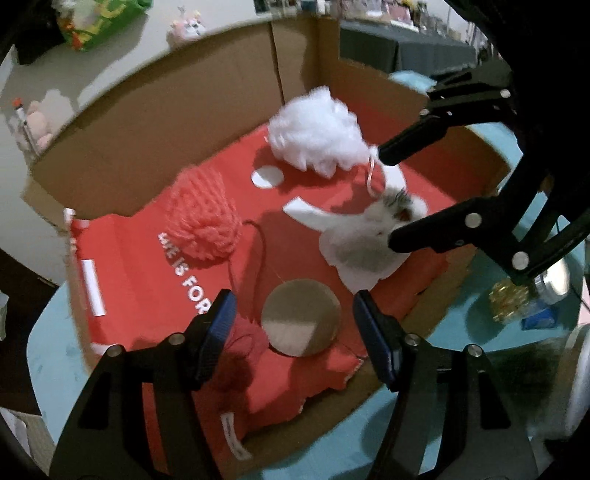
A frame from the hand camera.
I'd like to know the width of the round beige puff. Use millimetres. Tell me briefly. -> The real width of the round beige puff is roughly 53 millimeters.
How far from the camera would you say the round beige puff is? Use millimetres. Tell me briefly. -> The distance from the camera to the round beige puff is 148 millimeters.
